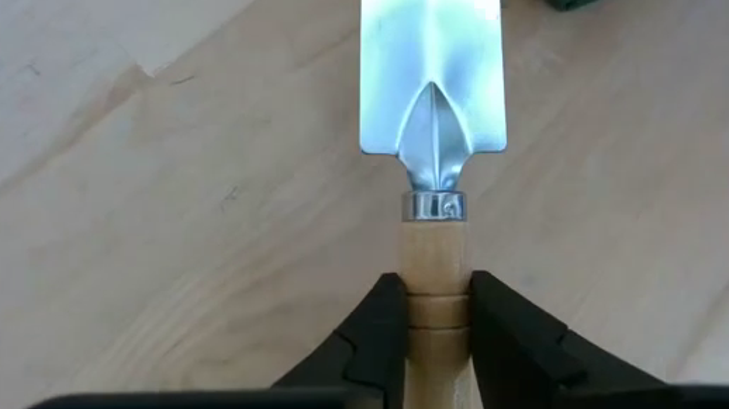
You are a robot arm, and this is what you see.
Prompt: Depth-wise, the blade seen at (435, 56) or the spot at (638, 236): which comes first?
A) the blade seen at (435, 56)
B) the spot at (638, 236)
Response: A

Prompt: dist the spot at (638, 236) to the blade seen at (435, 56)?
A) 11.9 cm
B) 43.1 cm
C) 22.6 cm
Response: A

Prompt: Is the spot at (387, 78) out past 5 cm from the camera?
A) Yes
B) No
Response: A

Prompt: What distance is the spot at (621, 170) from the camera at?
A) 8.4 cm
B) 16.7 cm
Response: B

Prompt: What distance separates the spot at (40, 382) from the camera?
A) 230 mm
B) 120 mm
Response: B

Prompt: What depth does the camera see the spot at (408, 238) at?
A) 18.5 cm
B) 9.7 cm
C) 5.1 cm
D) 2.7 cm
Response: B

